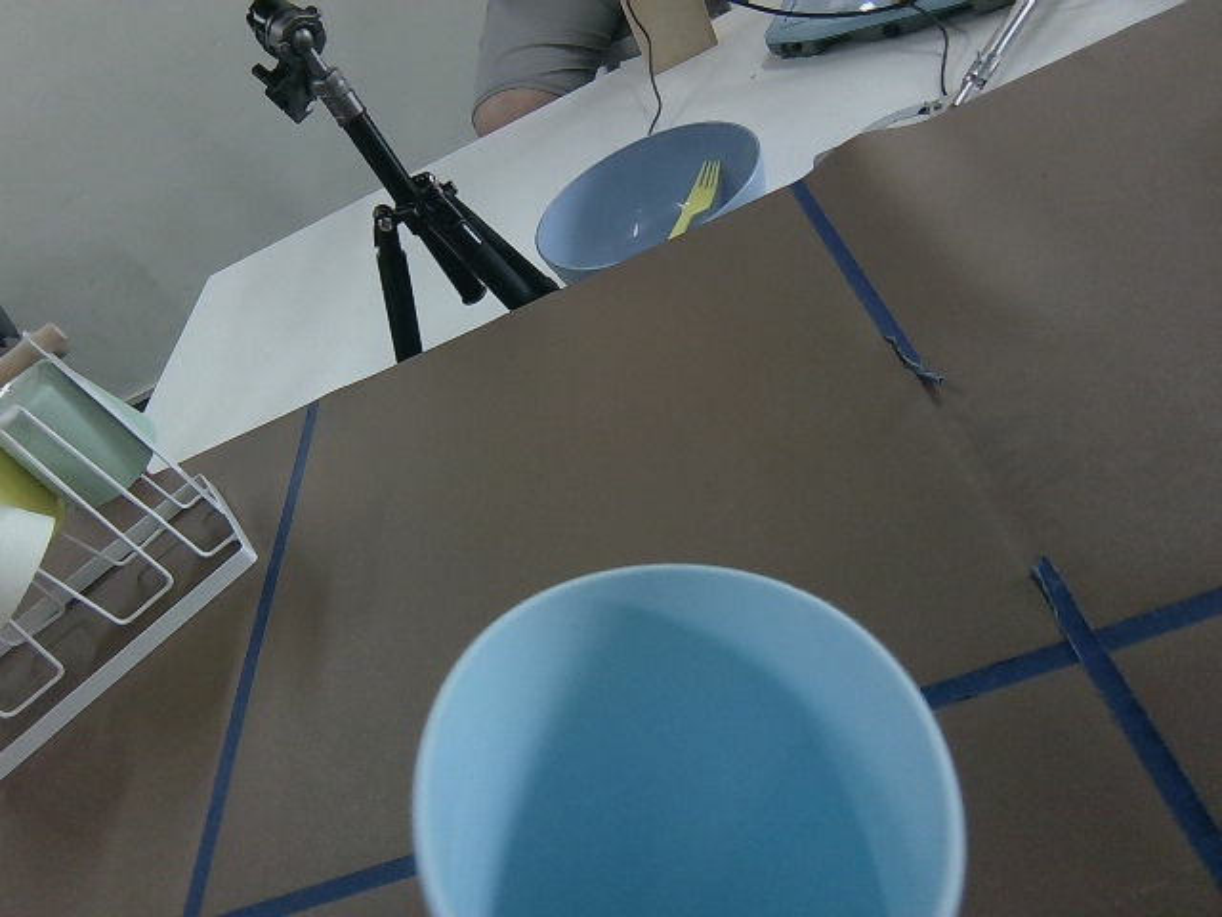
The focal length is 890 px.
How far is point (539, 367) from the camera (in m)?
0.591
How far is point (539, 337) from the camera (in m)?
0.617
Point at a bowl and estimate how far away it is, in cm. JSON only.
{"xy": [617, 211], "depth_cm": 78.2}
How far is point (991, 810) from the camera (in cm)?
29.7
